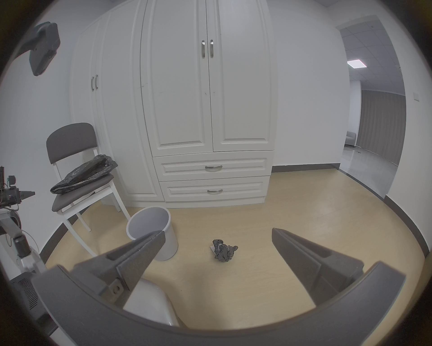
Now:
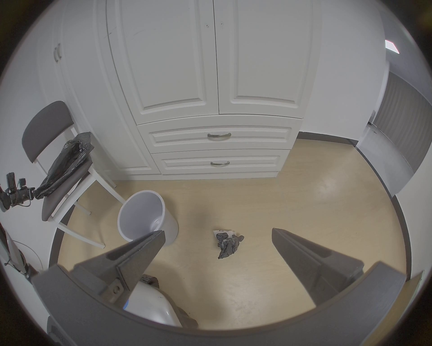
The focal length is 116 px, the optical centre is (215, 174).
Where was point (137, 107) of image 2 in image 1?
[155, 144]
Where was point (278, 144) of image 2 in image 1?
[259, 172]
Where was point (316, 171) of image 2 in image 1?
[301, 194]
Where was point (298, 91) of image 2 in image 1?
[266, 131]
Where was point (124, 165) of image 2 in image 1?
[133, 191]
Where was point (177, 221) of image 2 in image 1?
[177, 240]
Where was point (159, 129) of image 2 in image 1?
[169, 161]
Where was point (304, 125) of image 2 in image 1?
[285, 159]
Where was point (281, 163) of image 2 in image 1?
[265, 188]
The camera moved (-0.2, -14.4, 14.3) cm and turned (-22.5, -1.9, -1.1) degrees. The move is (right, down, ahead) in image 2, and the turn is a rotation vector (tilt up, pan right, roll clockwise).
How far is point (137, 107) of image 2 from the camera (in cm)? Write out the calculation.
In image 1: (155, 144)
Lens distortion: too large to triangulate
Estimated depth: about 40.9 cm
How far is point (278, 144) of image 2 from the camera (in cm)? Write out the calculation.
In image 1: (259, 172)
Lens distortion: too large to triangulate
Estimated depth: about 55.8 cm
